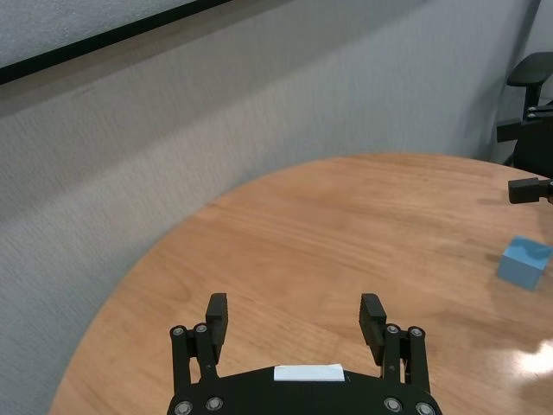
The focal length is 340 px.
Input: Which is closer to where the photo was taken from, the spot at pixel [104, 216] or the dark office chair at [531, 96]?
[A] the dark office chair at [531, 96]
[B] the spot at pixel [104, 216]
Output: [B] the spot at pixel [104, 216]
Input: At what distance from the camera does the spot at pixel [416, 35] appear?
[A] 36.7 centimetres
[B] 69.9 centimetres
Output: [B] 69.9 centimetres
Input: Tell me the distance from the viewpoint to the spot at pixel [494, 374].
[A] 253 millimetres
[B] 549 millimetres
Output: [A] 253 millimetres
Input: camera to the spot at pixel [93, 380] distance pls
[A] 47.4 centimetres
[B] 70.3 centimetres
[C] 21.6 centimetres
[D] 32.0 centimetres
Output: [D] 32.0 centimetres
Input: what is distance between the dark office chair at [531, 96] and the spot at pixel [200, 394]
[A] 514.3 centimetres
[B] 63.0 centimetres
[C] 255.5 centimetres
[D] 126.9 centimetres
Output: [D] 126.9 centimetres
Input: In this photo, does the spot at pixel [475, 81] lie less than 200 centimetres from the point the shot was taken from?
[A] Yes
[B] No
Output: [A] Yes
